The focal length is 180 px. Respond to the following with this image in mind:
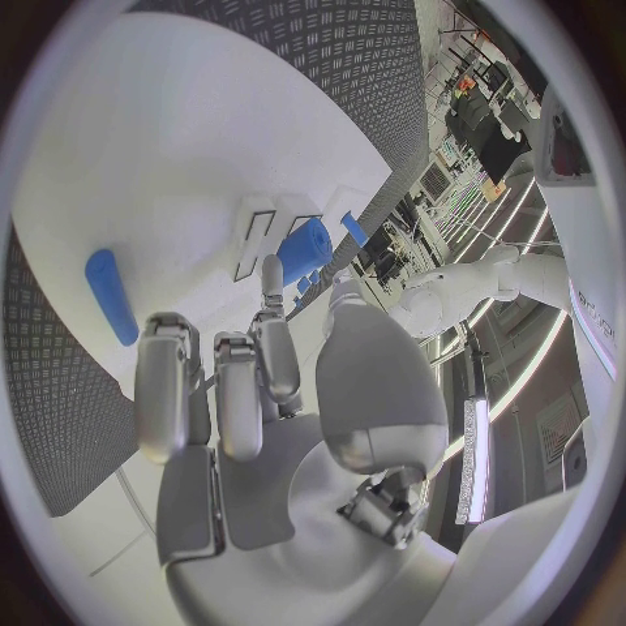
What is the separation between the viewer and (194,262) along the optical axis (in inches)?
3.94

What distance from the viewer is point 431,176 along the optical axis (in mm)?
1708

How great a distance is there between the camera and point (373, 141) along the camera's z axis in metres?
0.150

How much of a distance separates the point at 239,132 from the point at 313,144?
5.9 centimetres

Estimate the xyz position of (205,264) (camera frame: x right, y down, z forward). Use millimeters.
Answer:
(-70, -27, 109)

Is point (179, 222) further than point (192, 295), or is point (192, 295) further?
point (192, 295)

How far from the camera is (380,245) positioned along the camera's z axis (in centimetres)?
173.2

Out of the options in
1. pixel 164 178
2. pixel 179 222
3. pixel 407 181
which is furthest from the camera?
pixel 407 181

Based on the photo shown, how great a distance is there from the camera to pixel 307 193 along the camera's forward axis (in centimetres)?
13.9

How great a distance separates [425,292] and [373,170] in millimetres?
209

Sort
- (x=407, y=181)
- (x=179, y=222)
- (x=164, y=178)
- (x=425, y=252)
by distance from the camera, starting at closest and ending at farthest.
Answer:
(x=164, y=178) < (x=179, y=222) < (x=407, y=181) < (x=425, y=252)

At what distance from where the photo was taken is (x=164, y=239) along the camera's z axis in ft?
0.232

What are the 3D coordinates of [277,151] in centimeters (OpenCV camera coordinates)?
(-1.7, -7.5, 8.7)

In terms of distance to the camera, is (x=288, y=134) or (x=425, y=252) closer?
(x=288, y=134)

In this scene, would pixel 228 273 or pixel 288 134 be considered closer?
pixel 288 134

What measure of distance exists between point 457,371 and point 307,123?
3434mm

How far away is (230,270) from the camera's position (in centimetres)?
13.4

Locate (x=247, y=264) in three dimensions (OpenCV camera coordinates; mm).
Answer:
(-47, -30, 132)

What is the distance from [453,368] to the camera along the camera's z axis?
236.2 cm

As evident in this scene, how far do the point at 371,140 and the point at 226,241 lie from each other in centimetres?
16.8

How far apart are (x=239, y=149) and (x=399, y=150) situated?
274 millimetres

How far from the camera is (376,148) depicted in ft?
0.538

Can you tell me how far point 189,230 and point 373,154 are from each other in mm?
204
